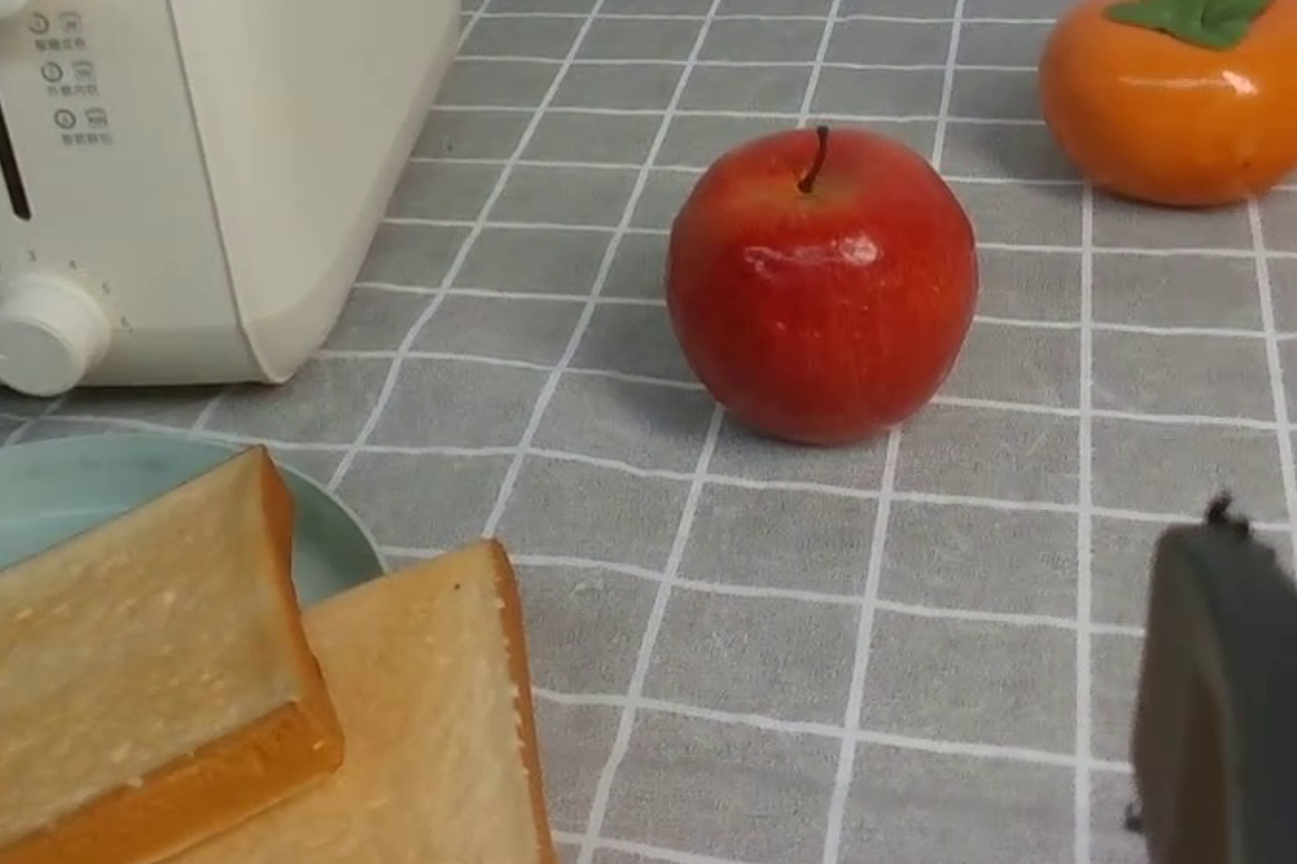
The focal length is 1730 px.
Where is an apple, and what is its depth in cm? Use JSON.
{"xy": [820, 250], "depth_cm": 42.3}
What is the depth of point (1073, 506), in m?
0.430
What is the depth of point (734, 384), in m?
0.442
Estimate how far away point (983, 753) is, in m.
0.369
